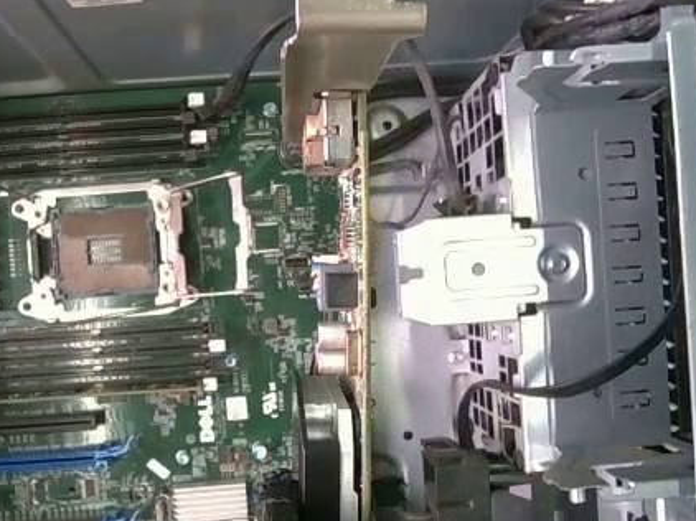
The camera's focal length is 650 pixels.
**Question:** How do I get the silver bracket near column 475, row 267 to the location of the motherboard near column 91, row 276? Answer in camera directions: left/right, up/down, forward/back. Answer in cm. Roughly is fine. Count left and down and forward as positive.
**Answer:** (20, 0, 8)

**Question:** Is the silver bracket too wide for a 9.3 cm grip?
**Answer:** no

